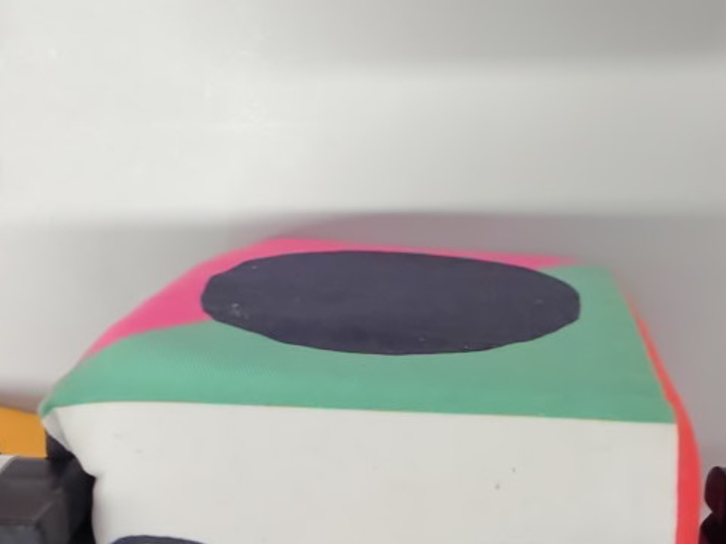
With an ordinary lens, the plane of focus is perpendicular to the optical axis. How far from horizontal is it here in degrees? 17°
